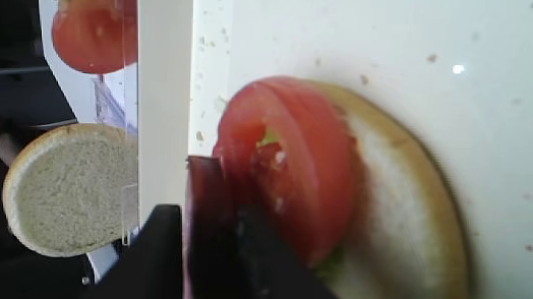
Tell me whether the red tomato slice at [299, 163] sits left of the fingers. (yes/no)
no

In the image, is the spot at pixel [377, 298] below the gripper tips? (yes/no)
yes

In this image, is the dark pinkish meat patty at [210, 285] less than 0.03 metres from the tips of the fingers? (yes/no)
yes

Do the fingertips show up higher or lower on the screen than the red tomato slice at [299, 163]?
lower

